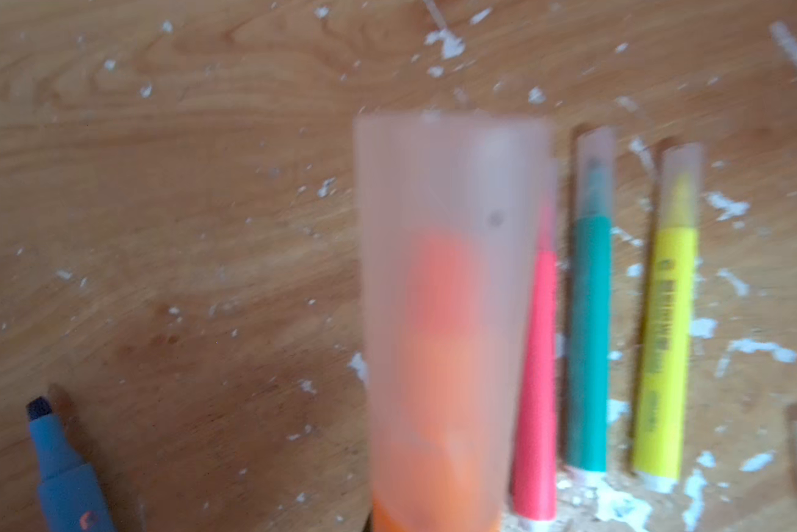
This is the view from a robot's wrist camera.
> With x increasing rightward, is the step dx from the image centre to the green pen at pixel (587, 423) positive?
yes
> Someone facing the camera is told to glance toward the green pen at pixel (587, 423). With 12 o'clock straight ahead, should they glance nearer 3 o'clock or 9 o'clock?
9 o'clock
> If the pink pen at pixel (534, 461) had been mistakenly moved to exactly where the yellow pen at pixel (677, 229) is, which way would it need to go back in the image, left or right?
left
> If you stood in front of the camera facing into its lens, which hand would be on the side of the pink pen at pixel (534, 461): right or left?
left
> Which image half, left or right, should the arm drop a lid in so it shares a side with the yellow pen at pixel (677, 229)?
right
